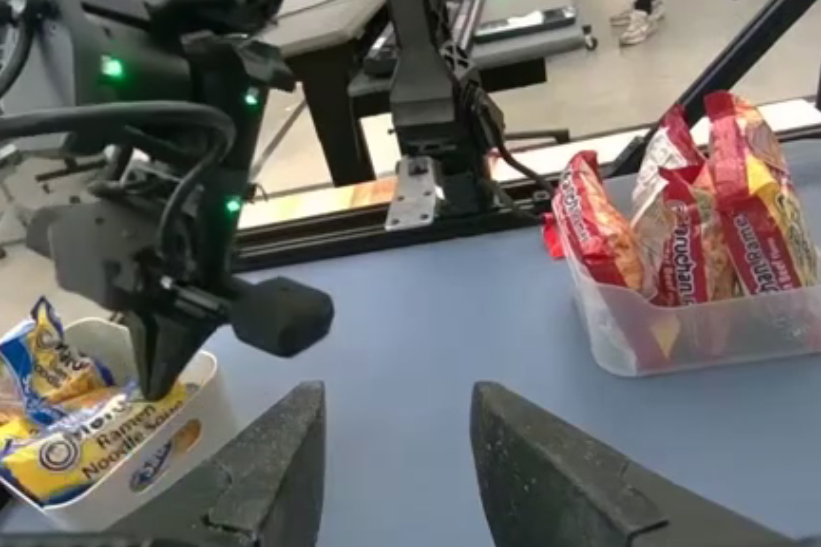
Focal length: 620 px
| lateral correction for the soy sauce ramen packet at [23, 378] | left |
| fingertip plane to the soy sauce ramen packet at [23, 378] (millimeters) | 314 |
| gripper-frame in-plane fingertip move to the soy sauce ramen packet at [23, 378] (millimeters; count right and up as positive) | [-251, -157] |
